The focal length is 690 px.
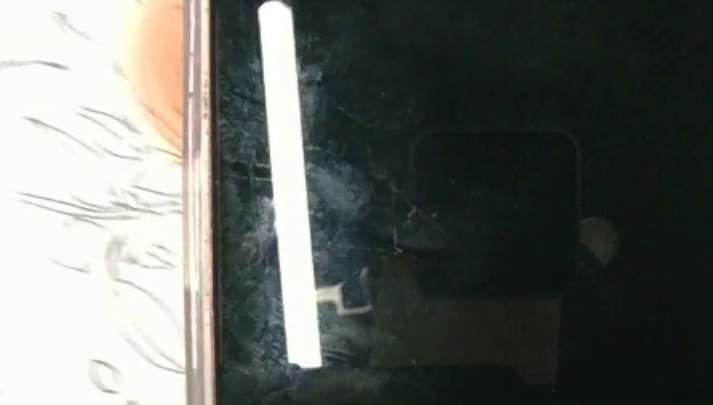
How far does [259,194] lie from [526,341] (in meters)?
0.038

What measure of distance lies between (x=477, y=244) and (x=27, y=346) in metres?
0.082

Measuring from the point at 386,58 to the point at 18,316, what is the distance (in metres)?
0.079

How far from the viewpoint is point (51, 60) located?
4.75 inches

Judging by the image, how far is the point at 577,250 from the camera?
0.272 ft

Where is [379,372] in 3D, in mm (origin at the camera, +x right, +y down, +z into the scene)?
(3, 21, 86)

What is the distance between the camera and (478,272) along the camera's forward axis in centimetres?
8.5

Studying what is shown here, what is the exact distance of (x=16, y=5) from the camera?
0.391 ft

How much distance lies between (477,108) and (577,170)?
0.049 ft

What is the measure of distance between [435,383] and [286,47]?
4.5 cm

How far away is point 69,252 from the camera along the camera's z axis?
4.89 inches

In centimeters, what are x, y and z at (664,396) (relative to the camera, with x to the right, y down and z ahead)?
(3.9, 2.4, 8.1)

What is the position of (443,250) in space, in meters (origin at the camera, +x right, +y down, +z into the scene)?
(0.011, 0.006, 0.085)

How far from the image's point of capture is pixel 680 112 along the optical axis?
0.081m

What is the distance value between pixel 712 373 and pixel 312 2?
0.068 m

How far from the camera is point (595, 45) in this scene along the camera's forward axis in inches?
3.27

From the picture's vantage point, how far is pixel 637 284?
81 millimetres

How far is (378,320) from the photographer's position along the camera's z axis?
86 mm
